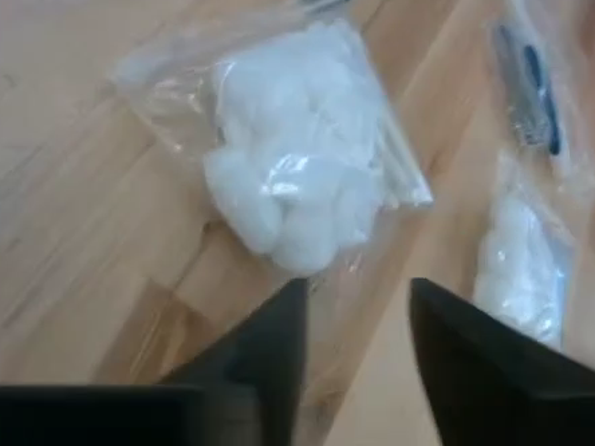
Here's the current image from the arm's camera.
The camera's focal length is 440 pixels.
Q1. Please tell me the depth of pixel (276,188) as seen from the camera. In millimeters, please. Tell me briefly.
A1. Seen from the camera, pixel (276,188) lies at a depth of 135 millimetres.

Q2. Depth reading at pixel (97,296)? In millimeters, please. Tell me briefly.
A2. The depth of pixel (97,296) is 124 millimetres.

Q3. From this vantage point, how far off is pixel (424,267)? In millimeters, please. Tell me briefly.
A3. The camera is separated from pixel (424,267) by 196 millimetres.

